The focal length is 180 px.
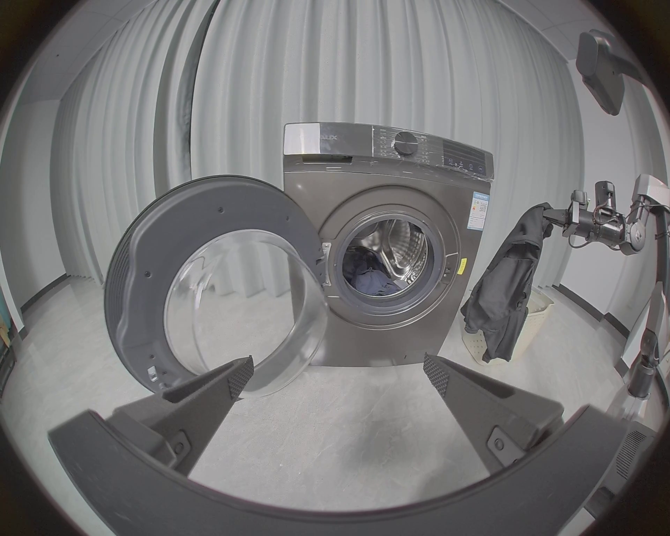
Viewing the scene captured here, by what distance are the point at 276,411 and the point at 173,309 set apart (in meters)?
0.542

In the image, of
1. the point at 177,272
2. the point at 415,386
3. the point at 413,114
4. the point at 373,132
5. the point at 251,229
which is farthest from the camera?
the point at 413,114

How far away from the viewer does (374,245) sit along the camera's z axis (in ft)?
2.583

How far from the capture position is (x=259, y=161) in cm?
84.0

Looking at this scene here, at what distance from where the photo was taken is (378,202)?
1.466 feet

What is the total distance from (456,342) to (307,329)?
855 millimetres

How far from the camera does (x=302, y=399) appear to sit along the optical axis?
22.08 inches

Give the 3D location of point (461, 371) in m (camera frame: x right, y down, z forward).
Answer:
(0.059, 0.048, 0.066)

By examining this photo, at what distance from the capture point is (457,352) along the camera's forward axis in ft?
2.416

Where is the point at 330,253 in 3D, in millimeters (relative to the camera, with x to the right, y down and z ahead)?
(-13, -36, 501)

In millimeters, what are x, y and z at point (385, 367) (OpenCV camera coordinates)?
(213, 428, 693)

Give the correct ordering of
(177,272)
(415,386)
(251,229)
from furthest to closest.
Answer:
1. (415,386)
2. (251,229)
3. (177,272)

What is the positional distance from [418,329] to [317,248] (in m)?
0.472

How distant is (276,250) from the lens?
327 mm

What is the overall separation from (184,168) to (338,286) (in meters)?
1.102

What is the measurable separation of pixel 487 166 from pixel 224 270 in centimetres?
67.6

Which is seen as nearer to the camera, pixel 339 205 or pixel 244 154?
pixel 339 205

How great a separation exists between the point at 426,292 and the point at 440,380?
52.9 centimetres

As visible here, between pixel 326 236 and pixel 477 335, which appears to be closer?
pixel 326 236

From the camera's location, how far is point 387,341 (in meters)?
0.623

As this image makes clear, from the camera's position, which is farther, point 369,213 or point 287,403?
point 287,403

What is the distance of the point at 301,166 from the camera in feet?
1.319

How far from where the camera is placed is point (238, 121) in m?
0.729
